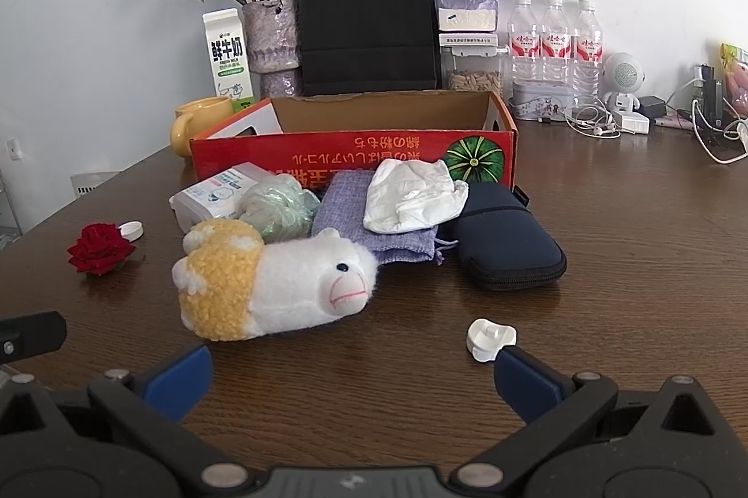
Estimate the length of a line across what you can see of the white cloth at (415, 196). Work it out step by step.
Physical span: about 7.6 cm
Edge pixels: (366, 195), (466, 198)
Apparent span = sqrt((466 - 366)^2 + (198 - 195)^2) = 100 px
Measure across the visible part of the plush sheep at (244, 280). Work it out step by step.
Physical span: about 11.2 cm
Edge pixels: (173, 277), (374, 286)
Apparent span = sqrt((374 - 173)^2 + (286 - 277)^2) = 201 px
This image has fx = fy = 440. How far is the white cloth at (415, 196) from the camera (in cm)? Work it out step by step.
Distance from the camera = focal length * physical span / apparent span = 440 * 7.6 / 100 = 33.4 cm
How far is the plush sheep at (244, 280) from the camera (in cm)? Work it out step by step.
Distance from the camera = focal length * physical span / apparent span = 440 * 11.2 / 201 = 24.5 cm
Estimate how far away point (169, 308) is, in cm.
29.1
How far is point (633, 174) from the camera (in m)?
0.45
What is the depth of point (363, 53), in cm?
73.3
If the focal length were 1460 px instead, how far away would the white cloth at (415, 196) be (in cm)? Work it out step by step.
Distance from the camera = focal length * physical span / apparent span = 1460 * 7.6 / 100 = 111.0 cm
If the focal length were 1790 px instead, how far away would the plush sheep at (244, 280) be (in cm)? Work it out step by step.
Distance from the camera = focal length * physical span / apparent span = 1790 * 11.2 / 201 = 99.7 cm
